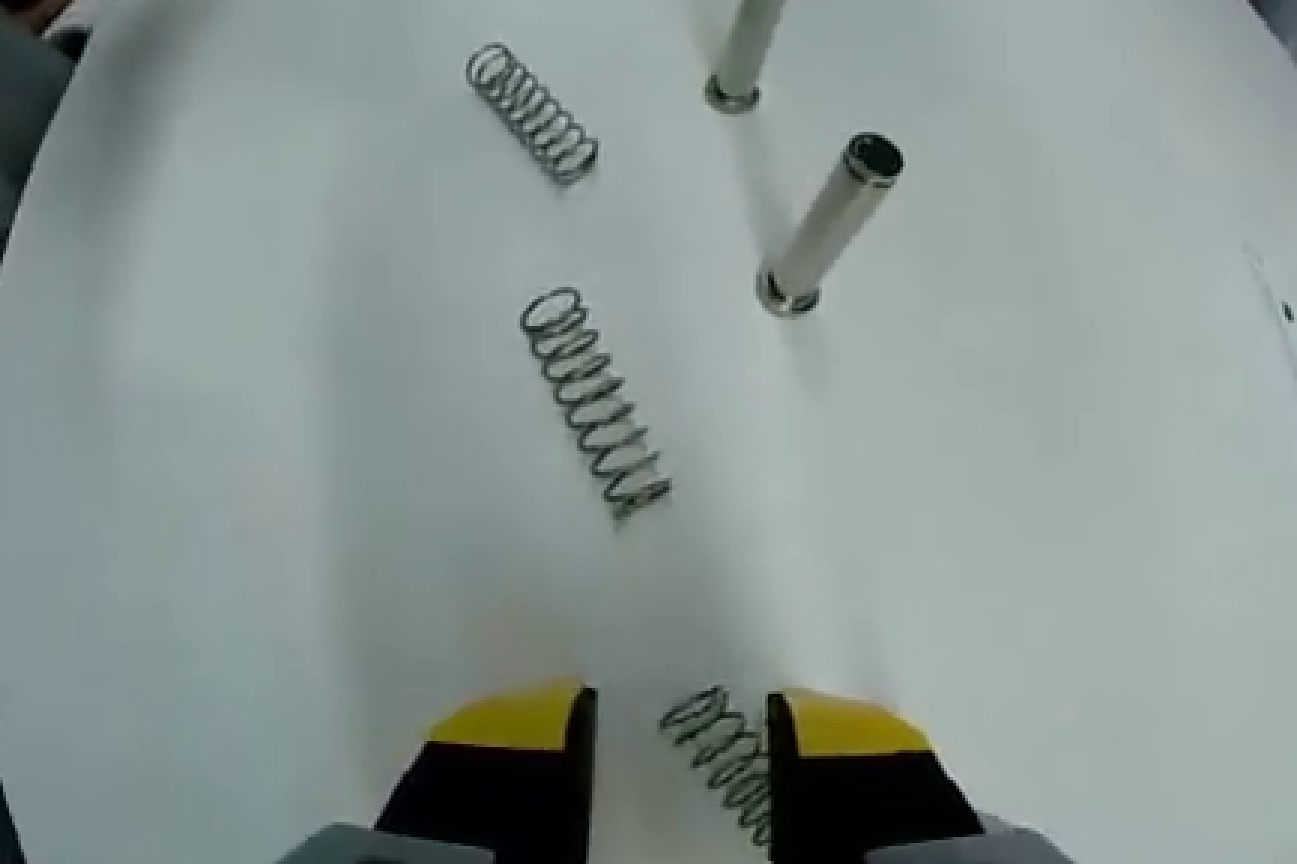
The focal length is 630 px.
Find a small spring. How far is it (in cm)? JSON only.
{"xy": [587, 390], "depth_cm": 14.7}
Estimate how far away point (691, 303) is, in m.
0.157
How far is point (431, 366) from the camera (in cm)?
14.3
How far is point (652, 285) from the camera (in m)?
0.157
